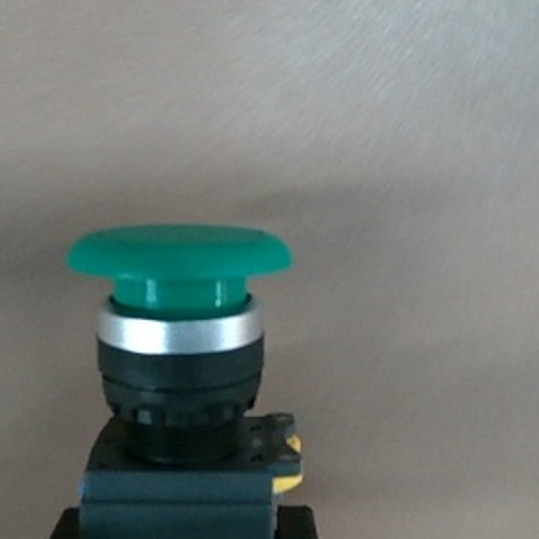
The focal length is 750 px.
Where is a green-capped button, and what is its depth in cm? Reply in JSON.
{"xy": [173, 270], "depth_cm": 12.1}
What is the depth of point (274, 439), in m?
0.140
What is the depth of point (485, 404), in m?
0.176
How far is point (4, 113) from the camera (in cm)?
16.6
